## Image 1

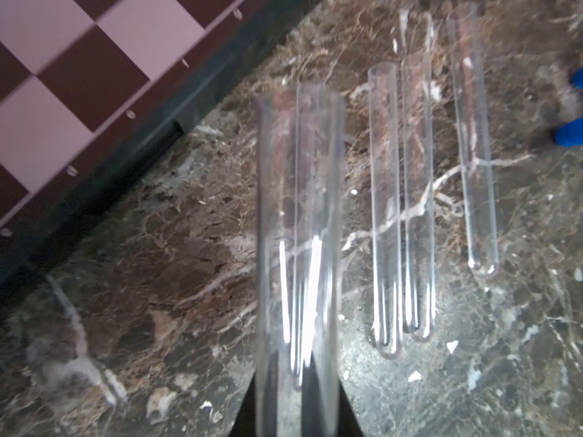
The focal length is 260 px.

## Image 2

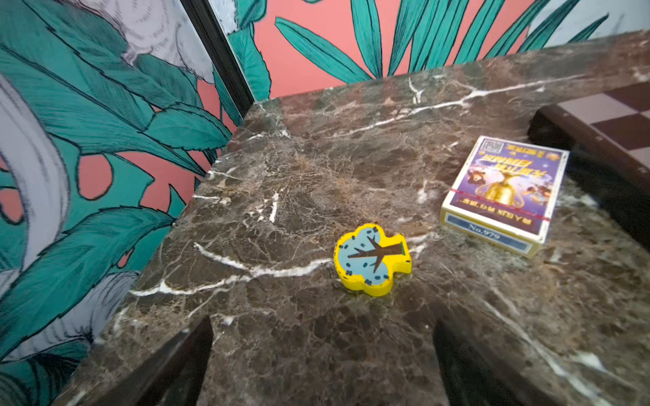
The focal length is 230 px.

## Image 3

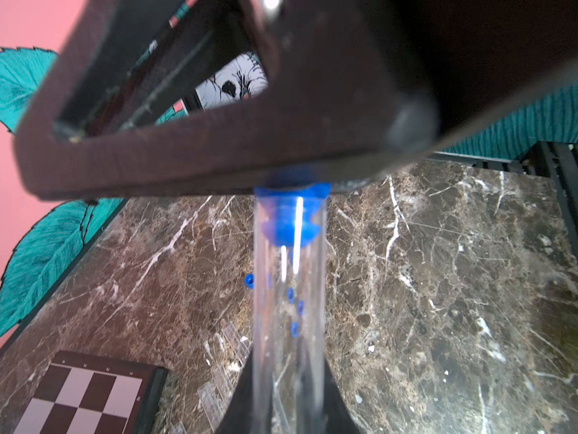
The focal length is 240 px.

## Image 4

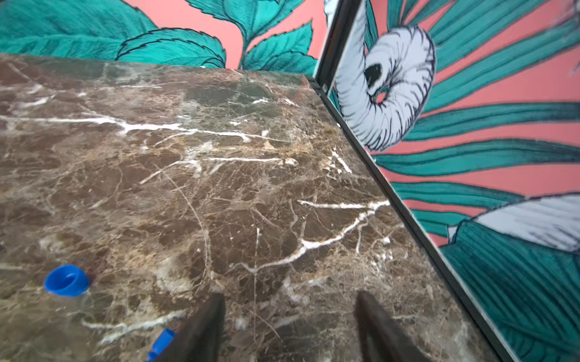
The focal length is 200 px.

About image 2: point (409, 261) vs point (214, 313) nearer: Point (409, 261)
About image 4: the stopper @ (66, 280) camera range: 0.131 m
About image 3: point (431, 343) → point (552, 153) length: 0.398 m
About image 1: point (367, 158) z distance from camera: 0.155 m
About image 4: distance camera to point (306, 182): 0.243 m
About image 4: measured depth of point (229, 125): 0.271 m
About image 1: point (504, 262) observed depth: 0.165 m
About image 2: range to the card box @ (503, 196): 0.164 m
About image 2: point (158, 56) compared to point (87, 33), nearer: Point (87, 33)
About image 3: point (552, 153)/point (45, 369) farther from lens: Point (552, 153)
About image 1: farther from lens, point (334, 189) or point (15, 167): Point (334, 189)
